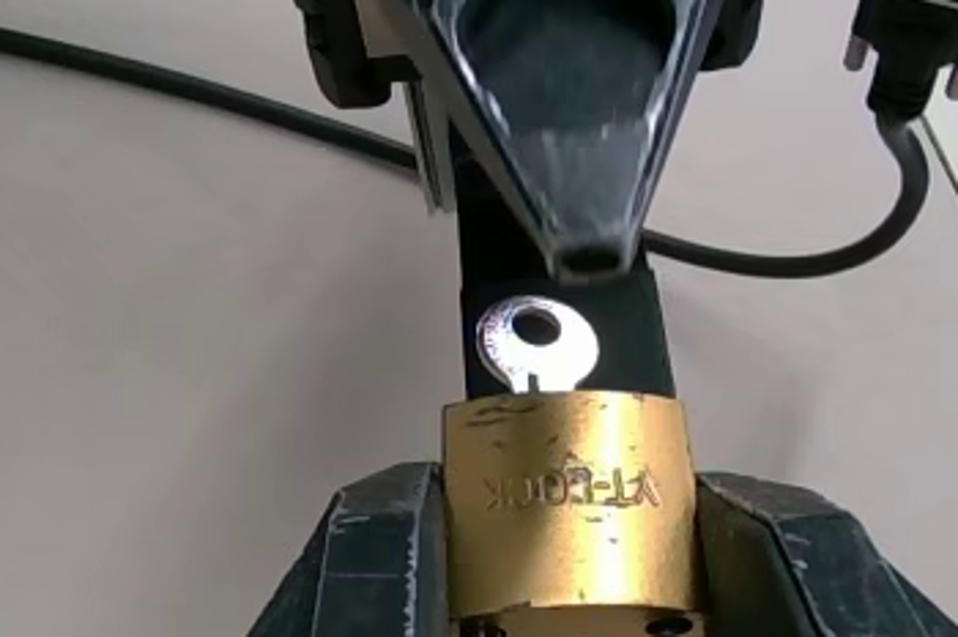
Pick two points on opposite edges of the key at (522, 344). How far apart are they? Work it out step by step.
Physical size: about 1.3 cm
Endpoints: (477, 344), (598, 344)
Size in pixels = 598 - 477 = 121 px
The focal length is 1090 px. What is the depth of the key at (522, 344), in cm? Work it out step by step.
Depth = focal length * physical size / size in pixels = 1090 * 1.3 / 121 = 11.7 cm
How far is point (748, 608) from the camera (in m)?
0.086
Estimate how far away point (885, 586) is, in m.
0.076
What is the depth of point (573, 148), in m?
0.083
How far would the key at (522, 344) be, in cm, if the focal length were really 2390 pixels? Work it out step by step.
Depth = focal length * physical size / size in pixels = 2390 * 1.3 / 121 = 25.7 cm
